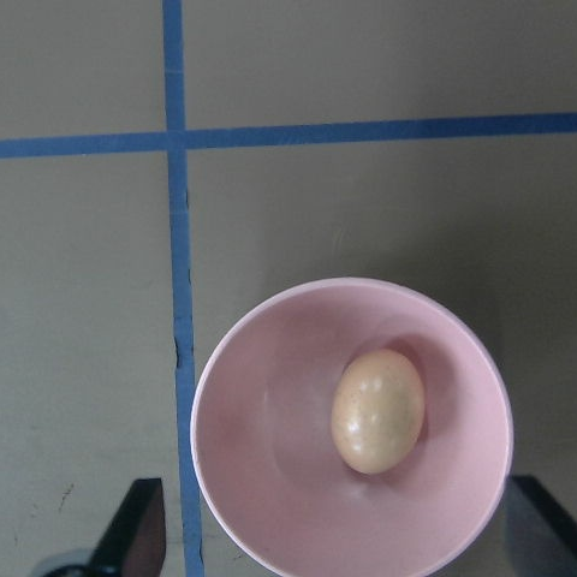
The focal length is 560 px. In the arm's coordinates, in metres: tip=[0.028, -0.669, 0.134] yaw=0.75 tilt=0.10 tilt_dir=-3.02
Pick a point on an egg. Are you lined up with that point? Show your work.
Egg: at (378, 405)
Where the gripper would land: (330, 397)
Error right in the image ≈ 0.022 m
Error up in the image ≈ 0.000 m
Image right, in the arm's axes = (cos(yaw), sin(yaw)) = (cos(0.75), sin(0.75)) = (0.732, 0.682)
Image up, in the arm's axes = (-sin(yaw), cos(yaw)) = (-0.682, 0.732)
Move = error right * image right + error up * image up = 0.022 * (0.732, 0.682) + 0.000 * (-0.682, 0.732) = (0.016, 0.015) m
New position = tip + move = (0.028, -0.669) + (0.016, 0.015) = (0.044, -0.654) m
Distance to move = sqrt(0.016^2 + 0.015^2) = 0.022 m
Lined up (within 0.02 m)? 0.022 >= 0.02, so no
